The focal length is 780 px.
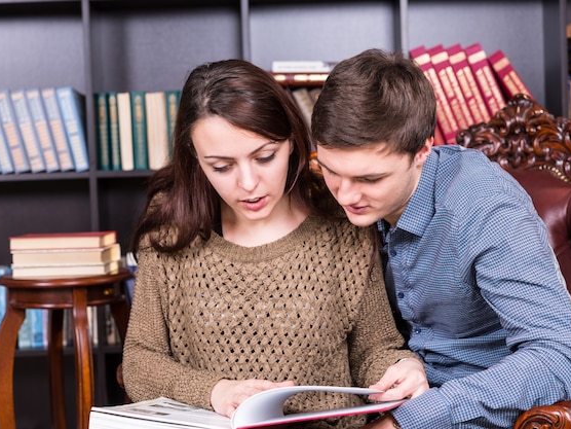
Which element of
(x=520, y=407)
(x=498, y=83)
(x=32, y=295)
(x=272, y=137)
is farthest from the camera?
(x=498, y=83)

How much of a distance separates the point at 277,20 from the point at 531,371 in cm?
201

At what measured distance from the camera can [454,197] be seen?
1267mm

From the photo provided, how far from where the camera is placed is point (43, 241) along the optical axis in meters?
2.05

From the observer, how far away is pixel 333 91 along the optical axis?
49.0 inches

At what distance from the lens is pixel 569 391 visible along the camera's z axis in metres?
1.14

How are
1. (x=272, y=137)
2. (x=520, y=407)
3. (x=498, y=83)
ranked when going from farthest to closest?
1. (x=498, y=83)
2. (x=272, y=137)
3. (x=520, y=407)

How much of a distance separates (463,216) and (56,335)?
4.84ft

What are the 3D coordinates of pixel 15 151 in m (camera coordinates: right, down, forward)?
(-0.89, -0.21, 2.58)

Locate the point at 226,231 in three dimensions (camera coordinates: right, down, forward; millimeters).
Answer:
(-118, 35, 1554)

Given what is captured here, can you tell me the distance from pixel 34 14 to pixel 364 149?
81.2 inches

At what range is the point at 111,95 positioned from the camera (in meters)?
2.61

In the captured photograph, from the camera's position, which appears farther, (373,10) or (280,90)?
(373,10)

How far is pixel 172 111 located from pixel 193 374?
1.41 metres

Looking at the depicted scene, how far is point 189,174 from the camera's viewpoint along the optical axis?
153 centimetres

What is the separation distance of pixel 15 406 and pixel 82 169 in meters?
1.01

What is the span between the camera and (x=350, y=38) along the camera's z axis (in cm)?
286

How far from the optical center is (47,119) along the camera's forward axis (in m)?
2.56

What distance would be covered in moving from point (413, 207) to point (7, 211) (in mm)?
2036

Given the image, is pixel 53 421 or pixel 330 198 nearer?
pixel 330 198

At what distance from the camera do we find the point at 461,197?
1.26 meters

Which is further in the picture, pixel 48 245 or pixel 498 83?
pixel 498 83

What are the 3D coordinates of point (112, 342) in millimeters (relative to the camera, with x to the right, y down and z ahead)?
(-591, 435, 2661)
